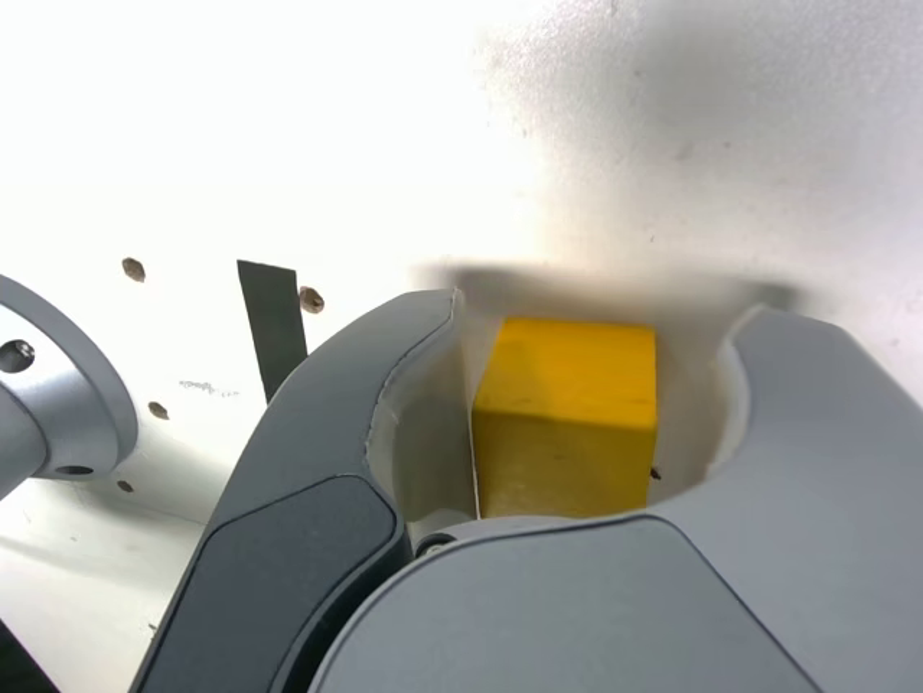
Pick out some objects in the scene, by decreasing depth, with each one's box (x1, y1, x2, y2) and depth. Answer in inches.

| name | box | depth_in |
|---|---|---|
| black tape strip | [238, 260, 307, 403] | 6.9 |
| yellow block | [472, 318, 656, 517] | 4.7 |

